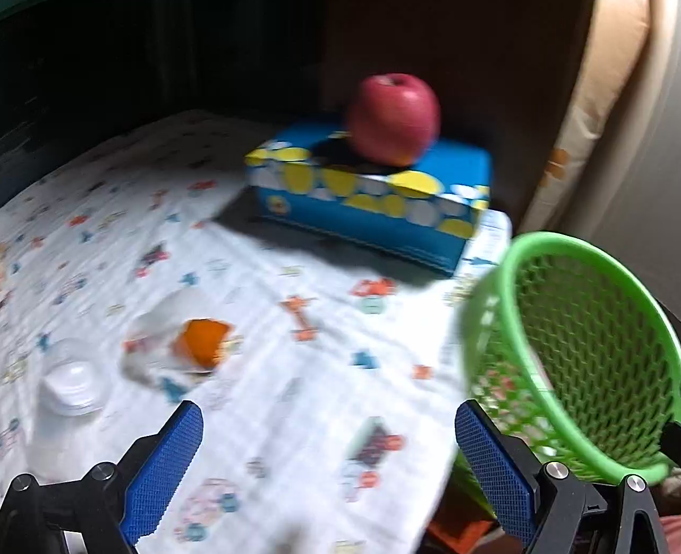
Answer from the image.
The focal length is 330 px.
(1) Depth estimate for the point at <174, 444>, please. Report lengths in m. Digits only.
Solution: 0.079
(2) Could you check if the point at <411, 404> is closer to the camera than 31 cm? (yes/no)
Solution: yes
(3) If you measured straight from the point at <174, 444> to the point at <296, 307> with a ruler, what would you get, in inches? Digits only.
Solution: 7.8
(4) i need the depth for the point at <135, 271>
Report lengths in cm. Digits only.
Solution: 29.6
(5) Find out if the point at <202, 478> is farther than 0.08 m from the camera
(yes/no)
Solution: yes
